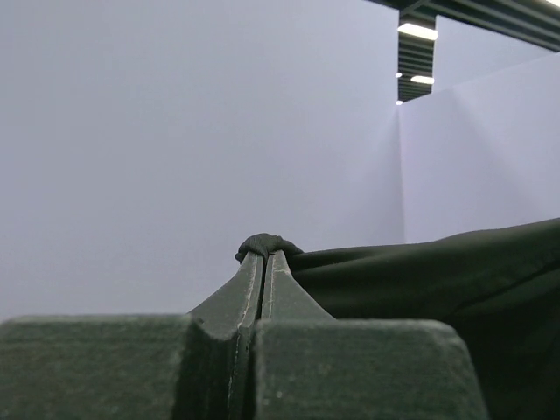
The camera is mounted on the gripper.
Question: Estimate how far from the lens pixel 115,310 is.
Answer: 69.0 centimetres

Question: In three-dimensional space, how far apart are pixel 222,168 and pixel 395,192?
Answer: 56.6 centimetres

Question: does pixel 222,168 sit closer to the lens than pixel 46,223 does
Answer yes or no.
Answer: no

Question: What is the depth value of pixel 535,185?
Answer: 74.1 centimetres

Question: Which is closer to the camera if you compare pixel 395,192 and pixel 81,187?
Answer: pixel 81,187

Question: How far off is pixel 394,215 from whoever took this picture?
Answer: 106.9 centimetres

